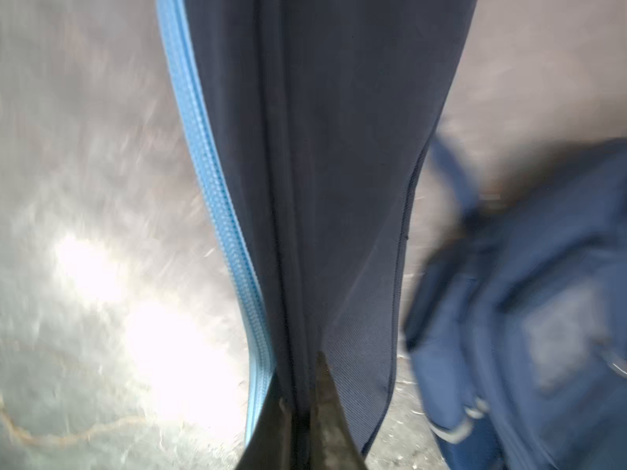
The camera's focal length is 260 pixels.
Taking depth into account, point (119,296) and point (407,268) are 213 millimeters apart.
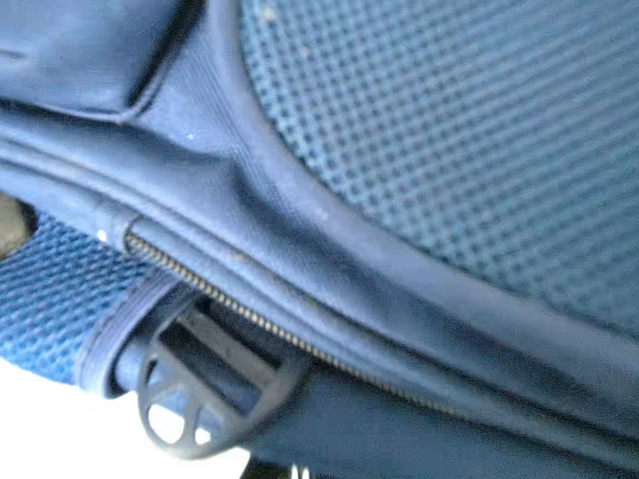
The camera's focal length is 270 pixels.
Taking depth into account, point (173,161) and point (47,72) are 35 millimeters apart.
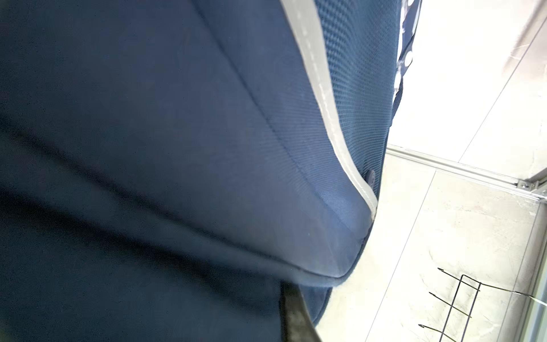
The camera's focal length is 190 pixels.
Taking depth into account, point (298,325) and point (435,37) are 562 millimeters apart.
